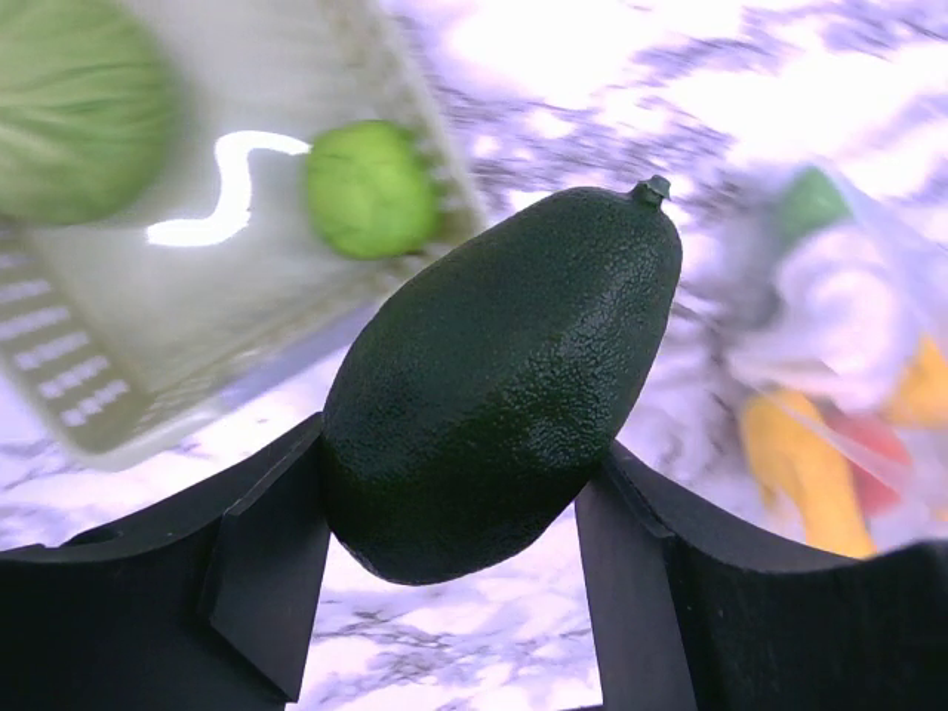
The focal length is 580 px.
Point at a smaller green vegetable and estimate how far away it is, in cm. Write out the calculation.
Location: (371, 185)
Edges: (360, 122), (382, 256)
Size in the image = √((382 − 360)² + (256 − 122)²) = 136 px
Real size ≈ 6.1 cm
Distance from the camera = focal length × real size / size in the image = 580 × 6.1 / 136 = 26.0 cm
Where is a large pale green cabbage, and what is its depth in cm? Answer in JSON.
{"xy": [86, 88], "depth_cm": 22.0}
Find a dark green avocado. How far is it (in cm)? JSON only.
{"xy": [485, 391], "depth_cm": 10.0}
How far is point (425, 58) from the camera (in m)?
0.316
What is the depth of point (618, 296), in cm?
10.4
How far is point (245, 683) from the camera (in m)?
0.087
